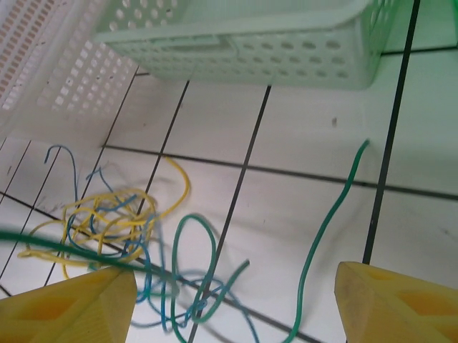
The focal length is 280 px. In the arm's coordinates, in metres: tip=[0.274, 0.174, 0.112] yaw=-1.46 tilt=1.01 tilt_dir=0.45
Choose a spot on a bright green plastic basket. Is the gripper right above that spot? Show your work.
Bright green plastic basket: pixel (317, 43)
Where the gripper would land: (314, 292)
Offset right in the image ≈ 0.038 m
Offset up in the image ≈ 0.131 m
Image right, in the arm's axes = (cos(yaw), sin(yaw)) = (cos(-1.46), sin(-1.46)) = (0.111, -0.994)
Image up, in the arm's axes = (-sin(yaw), cos(yaw)) = (0.994, 0.111)
Move = offset right * image right + offset up * image up = 0.038 * (0.111, -0.994) + 0.131 * (0.994, 0.111) = (0.134, -0.023) m
Target = tip + move = (0.274, 0.174) + (0.134, -0.023) = (0.408, 0.151) m
Length of the move = sqrt(0.134^2 + (-0.023)^2) = 0.136 m
Lined up (within 0.02 m)? 0.136 >= 0.02, so no
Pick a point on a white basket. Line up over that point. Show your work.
White basket: pixel (64, 82)
Where the gripper would land: (314, 292)
Offset right in the image ≈ -0.185 m
Offset up in the image ≈ 0.189 m
Image right, in the arm's axes = (cos(yaw), sin(yaw)) = (cos(-1.46), sin(-1.46)) = (0.111, -0.994)
Image up, in the arm's axes = (-sin(yaw), cos(yaw)) = (0.994, 0.111)
Move = offset right * image right + offset up * image up = -0.185 * (0.111, -0.994) + 0.189 * (0.994, 0.111) = (0.167, 0.205) m
Target = tip + move = (0.274, 0.174) + (0.167, 0.205) = (0.441, 0.379) m
Length of the move = sqrt(0.167^2 + 0.205^2) = 0.264 m
Already lined up (within 0.02 m)? 0.264 >= 0.02, so no
